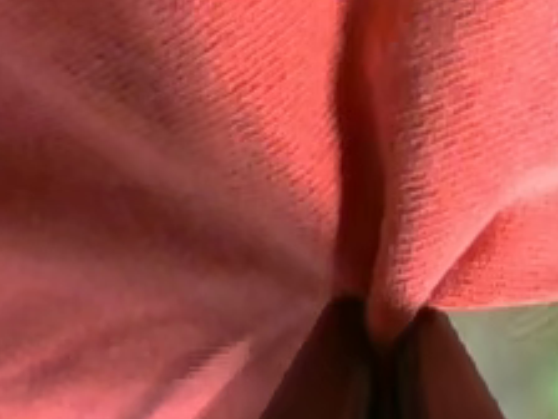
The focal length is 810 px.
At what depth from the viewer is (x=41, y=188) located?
0.388ft

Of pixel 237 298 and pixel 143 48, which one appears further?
pixel 237 298

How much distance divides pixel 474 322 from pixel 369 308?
6.1 centimetres

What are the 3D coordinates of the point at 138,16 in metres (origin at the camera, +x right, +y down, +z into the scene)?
(-0.016, -0.022, 0.093)

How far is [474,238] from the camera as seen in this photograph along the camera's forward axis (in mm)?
97

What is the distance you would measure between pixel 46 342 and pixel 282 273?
0.047 metres

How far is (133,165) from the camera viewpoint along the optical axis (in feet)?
0.366

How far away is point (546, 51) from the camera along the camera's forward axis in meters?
0.084

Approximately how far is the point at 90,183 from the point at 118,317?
1.09 inches

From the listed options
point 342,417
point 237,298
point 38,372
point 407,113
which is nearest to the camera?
point 342,417

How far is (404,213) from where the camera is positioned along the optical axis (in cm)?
9.1

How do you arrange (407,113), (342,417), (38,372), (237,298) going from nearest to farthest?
1. (342,417)
2. (407,113)
3. (237,298)
4. (38,372)

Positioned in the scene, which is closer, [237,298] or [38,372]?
[237,298]

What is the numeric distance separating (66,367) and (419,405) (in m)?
0.090

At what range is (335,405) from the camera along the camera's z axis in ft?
0.226

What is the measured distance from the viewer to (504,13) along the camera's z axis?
8.2cm

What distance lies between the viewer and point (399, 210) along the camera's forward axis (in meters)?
0.092

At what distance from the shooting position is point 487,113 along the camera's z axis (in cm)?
8.6

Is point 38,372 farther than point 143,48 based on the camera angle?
Yes

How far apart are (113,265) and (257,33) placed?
50 mm

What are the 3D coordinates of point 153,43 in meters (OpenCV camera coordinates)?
(-0.014, -0.019, 0.094)

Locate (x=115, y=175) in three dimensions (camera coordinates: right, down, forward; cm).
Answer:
(-2.2, -0.5, 11.4)

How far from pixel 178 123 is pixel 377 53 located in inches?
1.05
